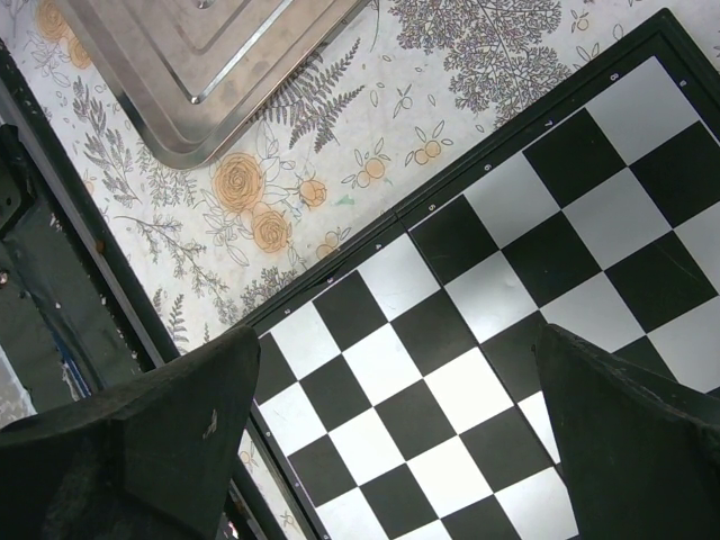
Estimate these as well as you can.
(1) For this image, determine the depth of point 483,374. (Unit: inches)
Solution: 9.8 in
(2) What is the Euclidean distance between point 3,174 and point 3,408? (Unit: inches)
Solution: 7.8 in
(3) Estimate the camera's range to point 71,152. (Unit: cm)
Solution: 39.5 cm
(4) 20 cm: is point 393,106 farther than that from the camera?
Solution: yep
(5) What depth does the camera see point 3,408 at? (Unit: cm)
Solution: 43.9 cm
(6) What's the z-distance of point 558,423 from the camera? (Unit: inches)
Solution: 4.9 in
